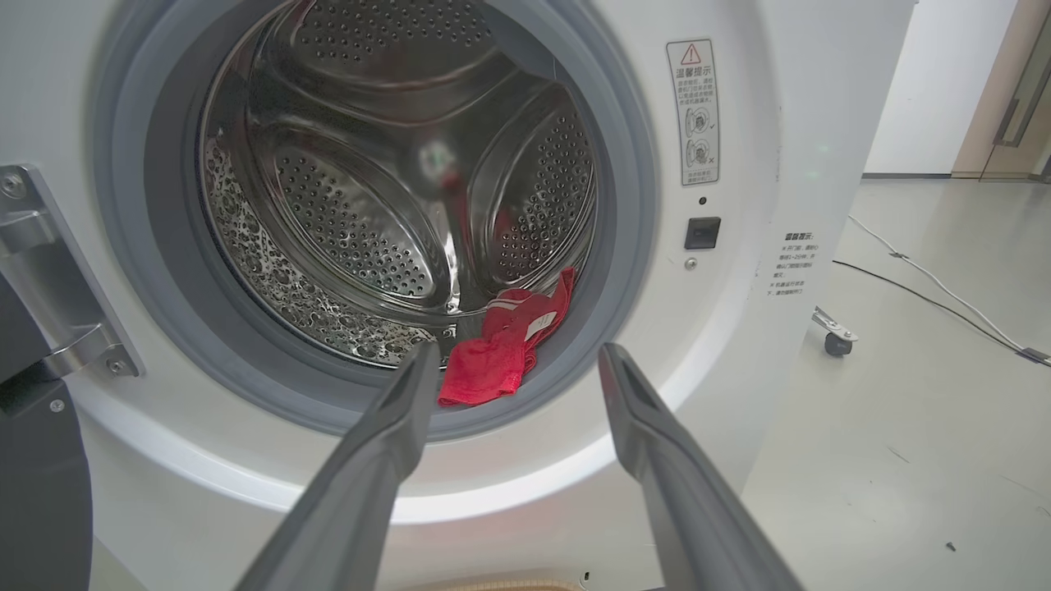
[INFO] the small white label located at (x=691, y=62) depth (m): 0.217
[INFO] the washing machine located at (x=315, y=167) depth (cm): 53.0
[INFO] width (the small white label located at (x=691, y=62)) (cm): 2.4
